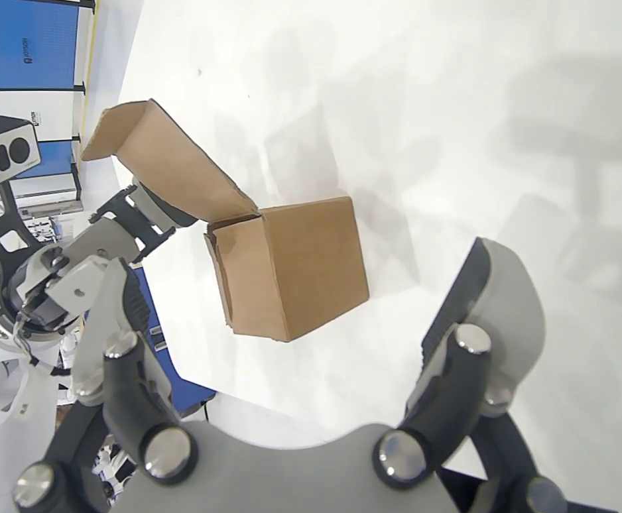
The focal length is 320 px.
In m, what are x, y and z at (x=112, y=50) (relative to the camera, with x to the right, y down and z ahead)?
(-1.929, -2.042, 2.821)

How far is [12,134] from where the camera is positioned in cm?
18.8

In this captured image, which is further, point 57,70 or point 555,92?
point 57,70

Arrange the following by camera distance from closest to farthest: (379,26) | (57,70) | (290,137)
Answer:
(379,26)
(290,137)
(57,70)

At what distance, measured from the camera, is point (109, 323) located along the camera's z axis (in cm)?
8.7

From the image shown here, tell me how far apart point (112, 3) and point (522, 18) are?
150.56 inches

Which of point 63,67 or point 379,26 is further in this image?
point 63,67

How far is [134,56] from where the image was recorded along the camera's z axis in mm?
484

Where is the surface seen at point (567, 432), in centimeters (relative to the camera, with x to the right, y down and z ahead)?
(13.2, 9.1, 17.2)

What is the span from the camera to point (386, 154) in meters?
0.21

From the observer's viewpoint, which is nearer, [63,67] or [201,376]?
[201,376]

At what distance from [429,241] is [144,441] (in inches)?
7.18

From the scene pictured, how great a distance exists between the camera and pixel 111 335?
0.274 feet

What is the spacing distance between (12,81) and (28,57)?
0.44 m

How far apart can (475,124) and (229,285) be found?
17.3 cm

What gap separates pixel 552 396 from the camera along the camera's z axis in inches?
6.82

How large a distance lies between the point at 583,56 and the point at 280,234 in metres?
0.16

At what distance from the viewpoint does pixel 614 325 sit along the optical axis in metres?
0.15

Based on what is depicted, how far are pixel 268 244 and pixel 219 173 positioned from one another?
1.89 inches

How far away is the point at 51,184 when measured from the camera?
4659 millimetres

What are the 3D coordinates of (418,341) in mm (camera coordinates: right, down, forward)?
(74, 57, 224)

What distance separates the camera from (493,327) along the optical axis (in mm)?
81

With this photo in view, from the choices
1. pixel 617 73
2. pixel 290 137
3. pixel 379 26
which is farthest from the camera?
pixel 290 137
